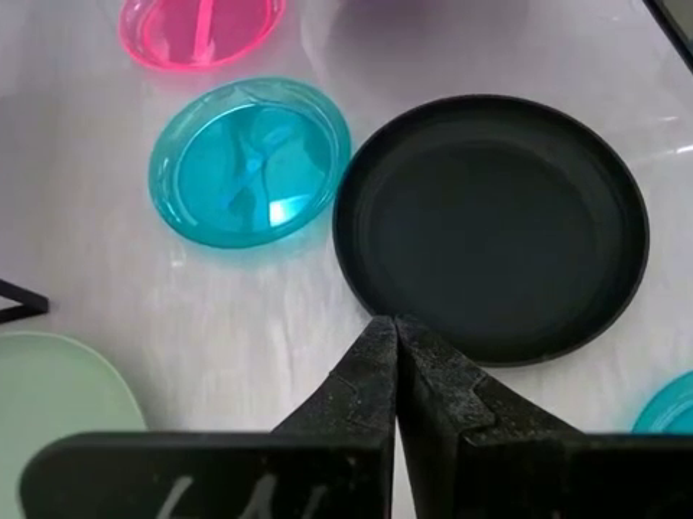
[INFO] the pale green plate at pixel (26,389) left/right of gripper: left
[INFO] the black plate at pixel (491,216) left/right of gripper: right
[INFO] the black plate at pixel (491,216) z distance from camera: 31.9 centimeters
[INFO] the pale green plate at pixel (26,389) offset from the jaw tips along pointing direction: 16.3 centimeters
[INFO] TCP vertical move in camera frame for the pale green plate at pixel (26,389): down
